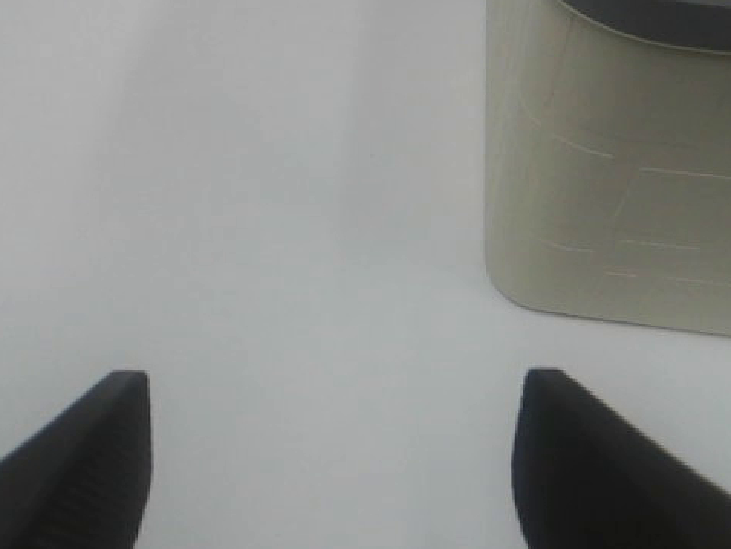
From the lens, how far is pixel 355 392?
391mm

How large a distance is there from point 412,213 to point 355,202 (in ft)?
0.12

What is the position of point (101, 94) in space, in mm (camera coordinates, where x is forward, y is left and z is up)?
(508, 179, 122)

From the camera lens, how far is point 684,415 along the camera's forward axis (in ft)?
1.31

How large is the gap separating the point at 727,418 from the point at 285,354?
0.736 ft

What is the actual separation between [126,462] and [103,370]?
0.30 meters

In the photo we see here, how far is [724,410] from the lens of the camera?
1.320 ft

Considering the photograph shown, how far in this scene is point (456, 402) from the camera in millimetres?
392

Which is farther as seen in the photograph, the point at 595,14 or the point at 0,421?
the point at 0,421

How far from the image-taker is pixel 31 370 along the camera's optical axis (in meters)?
0.38

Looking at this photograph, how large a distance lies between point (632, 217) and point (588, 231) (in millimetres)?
21

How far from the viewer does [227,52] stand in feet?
1.78

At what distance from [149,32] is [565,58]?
35.3cm

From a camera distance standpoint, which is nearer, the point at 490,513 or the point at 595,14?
the point at 595,14

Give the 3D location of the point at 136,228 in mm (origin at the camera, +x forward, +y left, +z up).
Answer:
(442, 134, 27)

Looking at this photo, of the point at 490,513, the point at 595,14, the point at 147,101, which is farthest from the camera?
the point at 147,101

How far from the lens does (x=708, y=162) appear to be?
32.4 centimetres

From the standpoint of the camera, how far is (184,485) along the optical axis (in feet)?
1.17

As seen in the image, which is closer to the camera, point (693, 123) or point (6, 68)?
point (693, 123)

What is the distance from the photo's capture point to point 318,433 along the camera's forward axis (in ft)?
1.24

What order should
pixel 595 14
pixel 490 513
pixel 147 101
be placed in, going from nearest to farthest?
pixel 595 14 → pixel 490 513 → pixel 147 101

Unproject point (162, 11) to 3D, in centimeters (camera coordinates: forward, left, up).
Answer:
(56.5, 15.3, 19.9)

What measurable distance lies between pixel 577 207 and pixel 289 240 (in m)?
0.17
